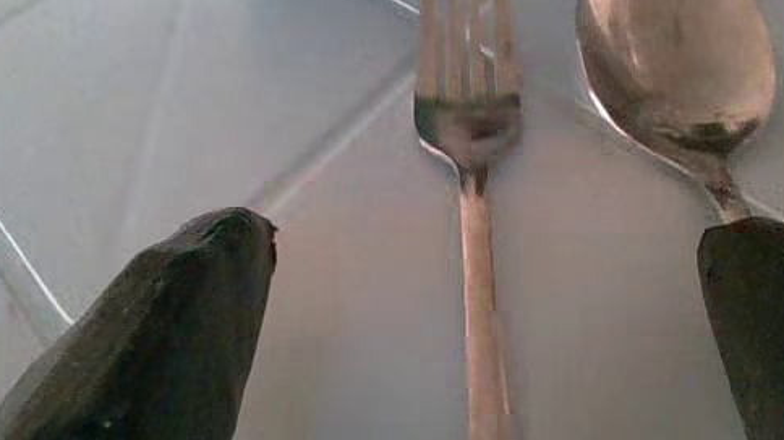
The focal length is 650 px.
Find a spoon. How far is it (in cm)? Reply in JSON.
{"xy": [676, 29], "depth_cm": 13.3}
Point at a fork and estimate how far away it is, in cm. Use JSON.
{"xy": [465, 126], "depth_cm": 14.0}
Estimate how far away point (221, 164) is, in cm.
13.9
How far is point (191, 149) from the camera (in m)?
0.14
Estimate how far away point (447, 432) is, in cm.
9.9
